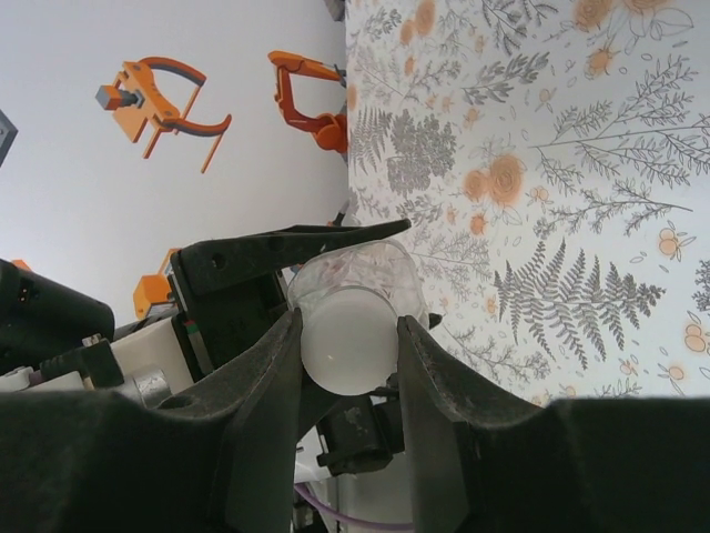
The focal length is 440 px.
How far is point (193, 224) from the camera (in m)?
0.699
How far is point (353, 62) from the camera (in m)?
0.660
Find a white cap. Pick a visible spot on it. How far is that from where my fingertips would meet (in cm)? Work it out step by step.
Where the fingertips would meet: pixel (352, 321), depth ~ 14.9 cm
White cap: pixel (346, 356), depth ~ 14.8 cm
Ahead = object depth - fingertip depth = 14.8 - 14.9 = -0.1 cm
Right of the fingertips ~ -0.2 cm
Down from the fingertips ~ 1.2 cm
Total distance = sqrt(ahead**2 + right**2 + down**2) = sqrt((-0.1)**2 + (-0.2)**2 + 1.2**2) = 1.2 cm
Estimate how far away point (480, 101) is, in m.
0.411
